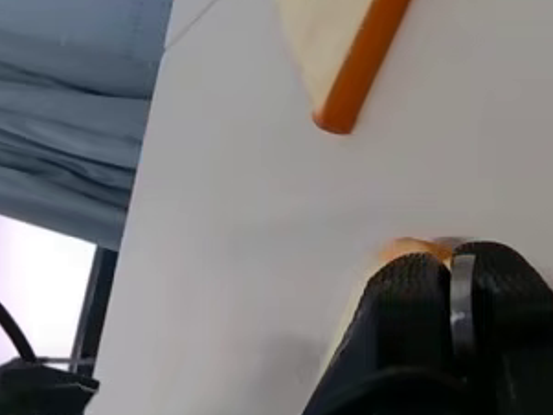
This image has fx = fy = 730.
(1) Which is closer to the camera if you compare the spot at 349,15 and the spot at 65,206?
a. the spot at 349,15
b. the spot at 65,206
Solution: a
(2) Which is closer to the camera if you compare the spot at 394,142 and the spot at 550,351?
a. the spot at 550,351
b. the spot at 394,142
Solution: a
(3) Which is closer to the camera if you compare the spot at 395,101 and the spot at 285,373?
a. the spot at 285,373
b. the spot at 395,101
Solution: b
(4) How long would a straight line from the spot at 550,351 to the spot at 432,100 be?
a. 254mm
b. 154mm
c. 93mm
Solution: b
(5) How far is the spot at 349,15 away from the spot at 394,142?
a. 97mm
b. 29mm
c. 53mm
Solution: c
